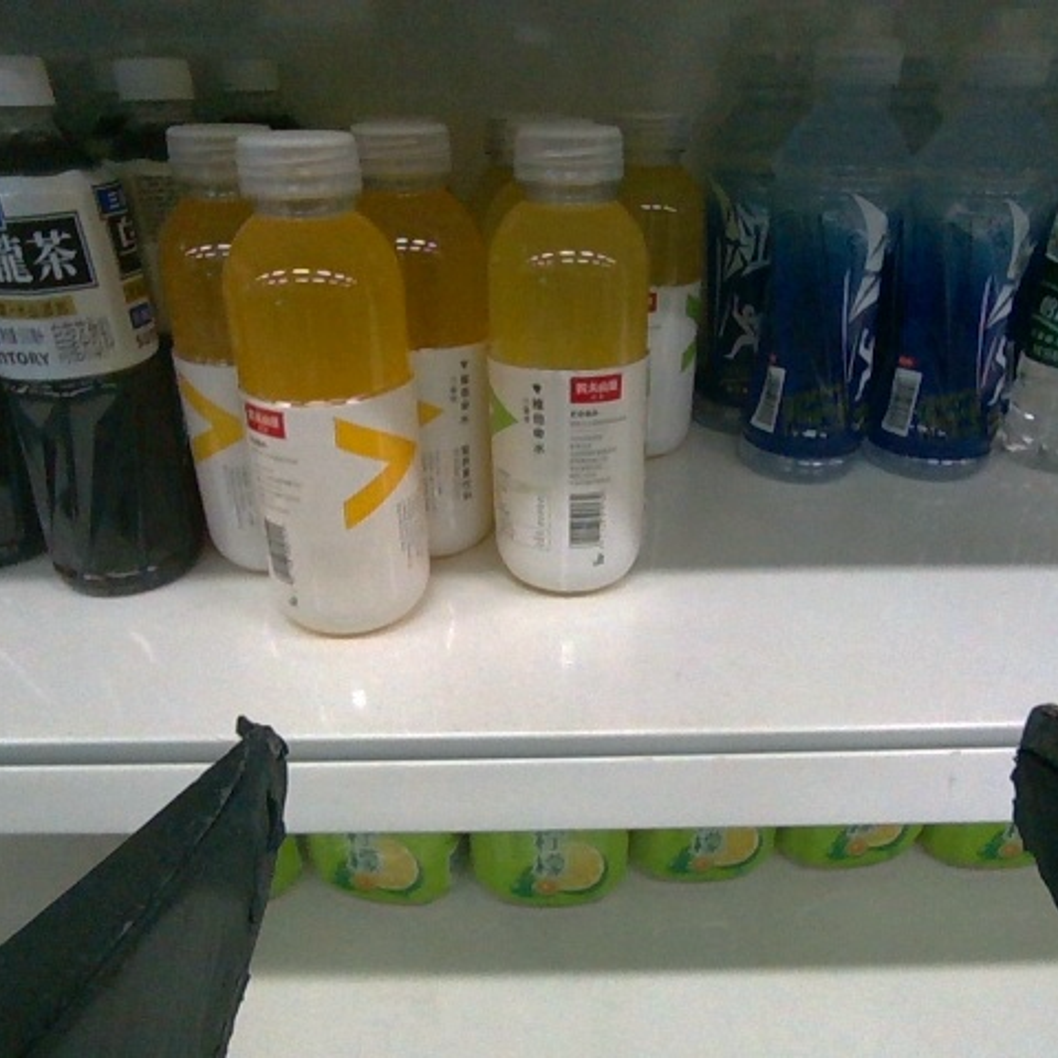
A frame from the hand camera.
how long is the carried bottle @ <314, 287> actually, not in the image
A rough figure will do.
181 mm.
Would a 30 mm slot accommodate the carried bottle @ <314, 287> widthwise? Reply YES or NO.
NO.
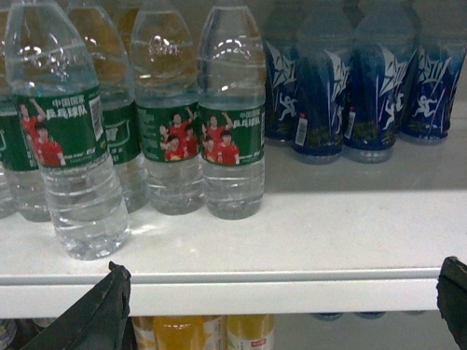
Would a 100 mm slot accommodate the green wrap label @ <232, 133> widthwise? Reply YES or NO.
YES.
